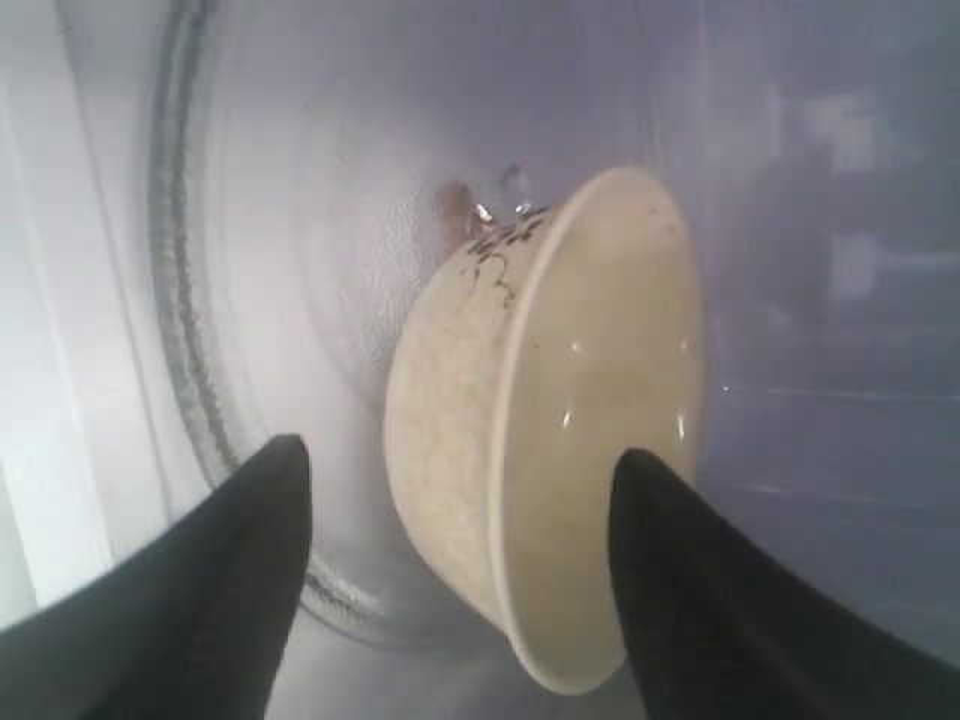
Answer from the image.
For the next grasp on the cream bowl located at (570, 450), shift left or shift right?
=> right
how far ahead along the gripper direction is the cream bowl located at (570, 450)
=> 0.090 m
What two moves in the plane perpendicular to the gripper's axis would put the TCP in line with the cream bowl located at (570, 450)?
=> right 0.029 m / down 0.039 m
